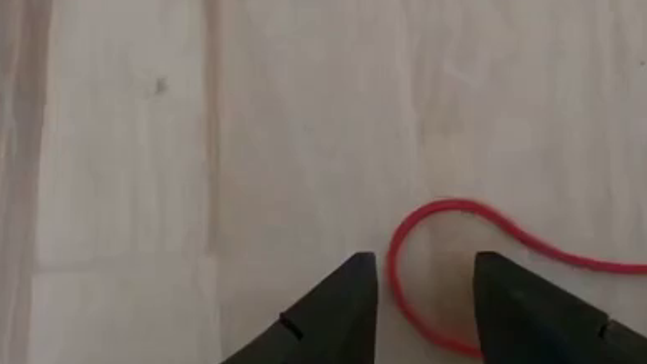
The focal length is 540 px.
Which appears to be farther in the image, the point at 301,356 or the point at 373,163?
the point at 373,163

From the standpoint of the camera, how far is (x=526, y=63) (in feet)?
0.38

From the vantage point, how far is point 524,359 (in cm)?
7.6

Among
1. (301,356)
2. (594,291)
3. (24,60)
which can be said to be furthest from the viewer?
(24,60)

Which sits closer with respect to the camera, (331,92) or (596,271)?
(596,271)

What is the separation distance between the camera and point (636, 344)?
0.06m

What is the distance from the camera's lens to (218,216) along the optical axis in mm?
127

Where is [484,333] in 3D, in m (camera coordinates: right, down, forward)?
(0.029, 0.027, 0.095)

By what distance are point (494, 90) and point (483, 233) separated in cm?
3.2

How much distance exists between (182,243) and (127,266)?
14mm

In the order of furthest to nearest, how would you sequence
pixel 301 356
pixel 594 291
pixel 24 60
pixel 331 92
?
1. pixel 24 60
2. pixel 331 92
3. pixel 594 291
4. pixel 301 356

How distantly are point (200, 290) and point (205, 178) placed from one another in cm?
2.6

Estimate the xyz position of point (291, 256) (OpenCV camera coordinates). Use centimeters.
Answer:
(-0.7, 1.7, 12.0)

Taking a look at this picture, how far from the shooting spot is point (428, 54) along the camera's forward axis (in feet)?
0.40

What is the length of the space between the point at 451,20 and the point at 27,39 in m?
0.11

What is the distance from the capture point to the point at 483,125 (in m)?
0.12

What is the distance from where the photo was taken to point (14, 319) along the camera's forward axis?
0.440 ft

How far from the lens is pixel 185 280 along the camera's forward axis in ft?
0.41

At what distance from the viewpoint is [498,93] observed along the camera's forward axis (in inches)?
4.59

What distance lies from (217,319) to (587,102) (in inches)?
3.72

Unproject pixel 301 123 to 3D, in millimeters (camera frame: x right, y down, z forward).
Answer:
(-5, -14, 126)

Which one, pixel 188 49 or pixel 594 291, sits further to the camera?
pixel 188 49

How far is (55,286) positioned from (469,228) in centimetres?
9.8
